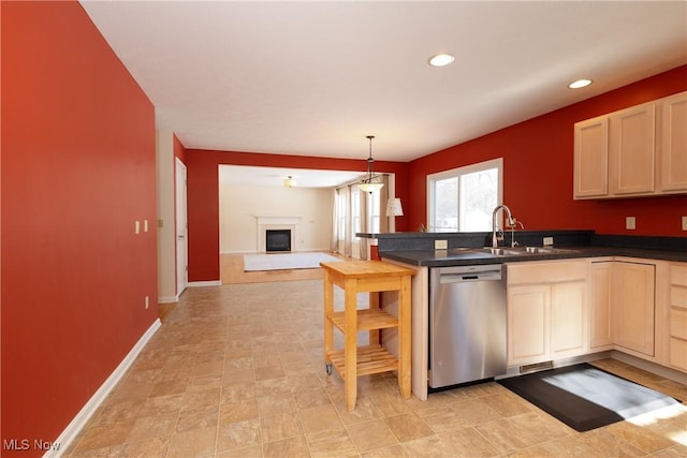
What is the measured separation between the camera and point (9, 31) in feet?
4.42

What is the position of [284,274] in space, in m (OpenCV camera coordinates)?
(-1.29, 0.99, 7.03)

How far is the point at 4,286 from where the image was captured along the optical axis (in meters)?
1.28

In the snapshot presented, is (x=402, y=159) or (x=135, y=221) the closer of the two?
(x=135, y=221)

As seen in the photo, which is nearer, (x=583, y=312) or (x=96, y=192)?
(x=96, y=192)

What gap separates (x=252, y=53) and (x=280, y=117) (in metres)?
1.56

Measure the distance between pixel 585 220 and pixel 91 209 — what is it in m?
4.56

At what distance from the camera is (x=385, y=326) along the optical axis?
2.15 meters

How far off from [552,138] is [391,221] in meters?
3.74

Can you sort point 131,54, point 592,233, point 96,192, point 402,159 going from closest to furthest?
point 96,192, point 131,54, point 592,233, point 402,159

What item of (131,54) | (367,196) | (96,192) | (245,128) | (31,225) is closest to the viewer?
(31,225)

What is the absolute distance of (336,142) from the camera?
5.43 m

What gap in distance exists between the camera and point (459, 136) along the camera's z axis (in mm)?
5160

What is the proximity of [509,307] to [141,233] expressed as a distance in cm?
330

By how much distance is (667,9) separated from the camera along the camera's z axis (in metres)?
2.03

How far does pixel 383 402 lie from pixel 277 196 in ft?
34.8

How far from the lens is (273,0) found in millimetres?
1915

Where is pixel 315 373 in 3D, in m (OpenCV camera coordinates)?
(-0.22, 1.13, 2.49)

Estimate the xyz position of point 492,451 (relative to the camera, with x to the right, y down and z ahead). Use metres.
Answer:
(0.76, 1.14, 1.63)

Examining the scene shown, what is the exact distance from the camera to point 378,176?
7316 millimetres

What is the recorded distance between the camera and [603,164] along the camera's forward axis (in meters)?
2.98

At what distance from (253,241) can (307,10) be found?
10.4 m

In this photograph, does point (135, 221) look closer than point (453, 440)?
No
